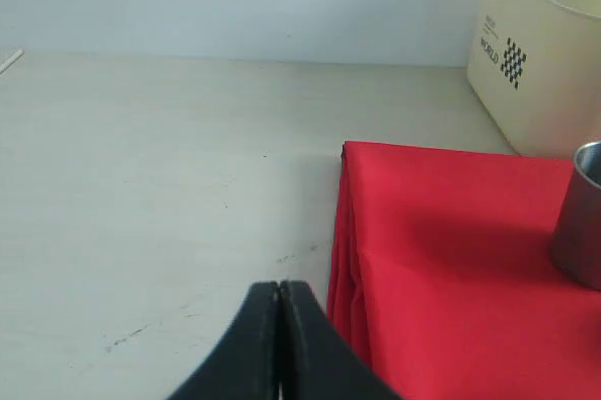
Do I correct left or right to get aligned with the red cloth at (459,300)?
right

How far does the arm still need to advance before the fingertips are even with the red cloth at (459,300) (mm)? Digits only.
174

